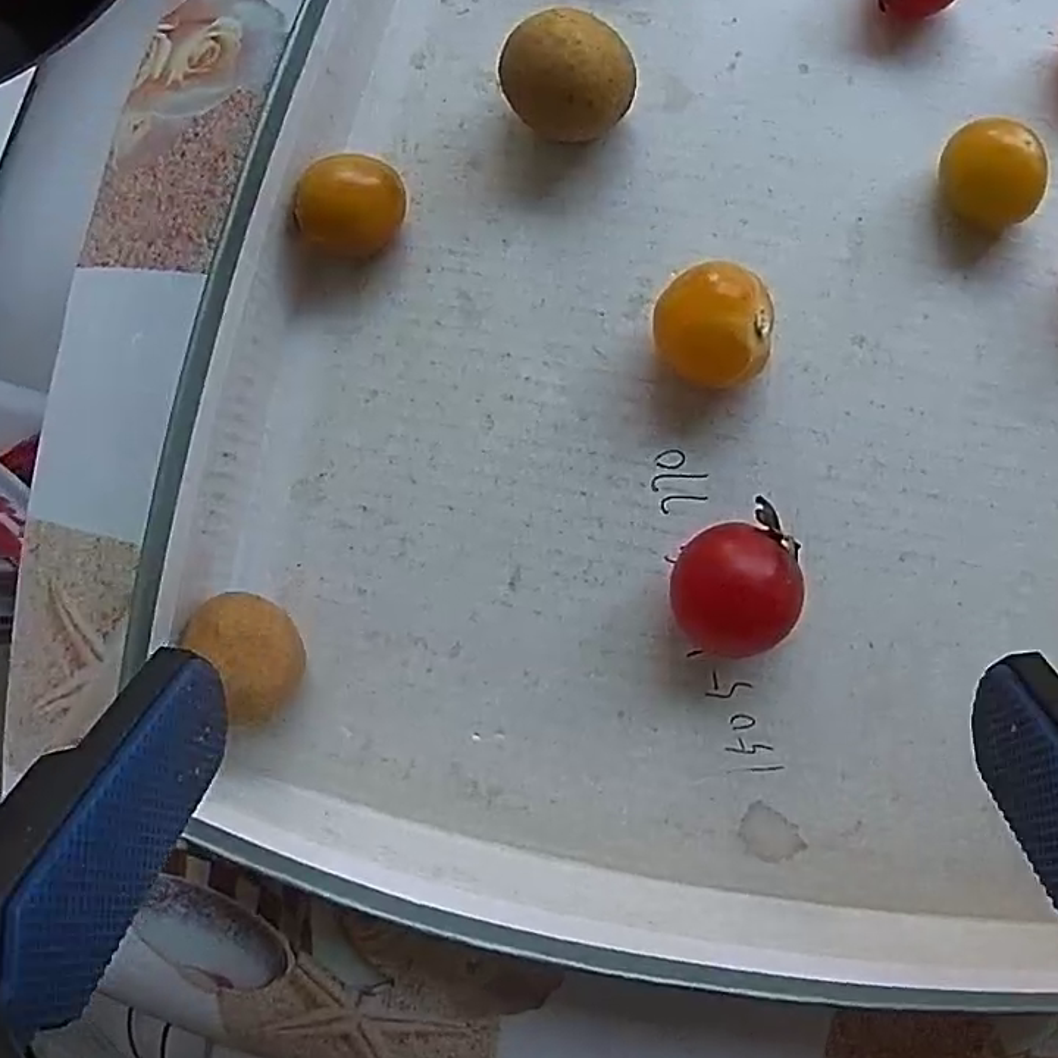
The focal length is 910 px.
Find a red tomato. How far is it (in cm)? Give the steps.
Pixel: (738, 588)
Endpoints: (676, 623), (798, 555)
Span in pixels = sqrt((798 - 676)^2 + (623 - 555)^2) = 140 px
True span ≈ 2.3 cm
Depth = focal length * true span / span in pixels = 910 * 2.3 / 140 = 14.9 cm
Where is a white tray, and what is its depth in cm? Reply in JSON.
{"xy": [444, 448], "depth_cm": 17.3}
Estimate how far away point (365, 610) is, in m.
0.169
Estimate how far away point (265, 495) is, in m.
0.176
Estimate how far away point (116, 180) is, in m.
0.200
